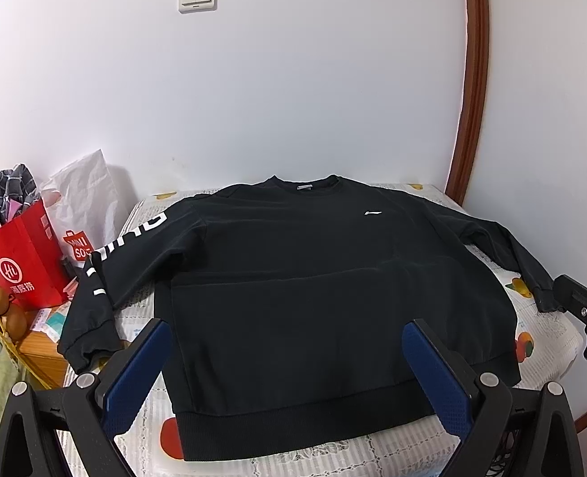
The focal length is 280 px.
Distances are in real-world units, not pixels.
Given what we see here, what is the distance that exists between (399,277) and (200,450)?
368 mm

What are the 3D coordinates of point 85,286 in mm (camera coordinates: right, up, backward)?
(-360, -84, -373)

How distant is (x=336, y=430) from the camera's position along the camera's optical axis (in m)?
0.237

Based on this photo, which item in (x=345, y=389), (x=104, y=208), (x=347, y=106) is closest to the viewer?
(x=345, y=389)

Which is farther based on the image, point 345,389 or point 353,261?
point 353,261

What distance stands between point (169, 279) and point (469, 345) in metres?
0.475

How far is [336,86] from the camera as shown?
0.641m

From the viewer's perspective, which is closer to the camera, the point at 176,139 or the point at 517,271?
the point at 517,271

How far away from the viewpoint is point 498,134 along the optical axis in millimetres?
631

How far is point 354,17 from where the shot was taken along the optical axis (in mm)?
530

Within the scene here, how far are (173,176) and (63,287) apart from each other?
0.450 meters

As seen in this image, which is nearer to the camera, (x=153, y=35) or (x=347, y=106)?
(x=153, y=35)

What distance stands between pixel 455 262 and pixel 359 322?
0.249 m

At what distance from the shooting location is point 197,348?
0.315 metres

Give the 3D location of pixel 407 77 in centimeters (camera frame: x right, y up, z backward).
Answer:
(33.2, 46.3, -64.7)

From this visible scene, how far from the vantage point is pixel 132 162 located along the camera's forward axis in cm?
64.3

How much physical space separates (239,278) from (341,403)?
25.2 cm

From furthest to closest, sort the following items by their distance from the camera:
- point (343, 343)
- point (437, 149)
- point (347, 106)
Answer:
point (437, 149) → point (347, 106) → point (343, 343)

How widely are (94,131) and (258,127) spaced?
0.461 m

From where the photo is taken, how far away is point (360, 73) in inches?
24.70

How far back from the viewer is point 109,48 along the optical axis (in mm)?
453

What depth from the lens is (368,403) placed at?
262 millimetres

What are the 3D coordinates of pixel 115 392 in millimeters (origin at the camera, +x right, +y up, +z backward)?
(-53, -46, -60)
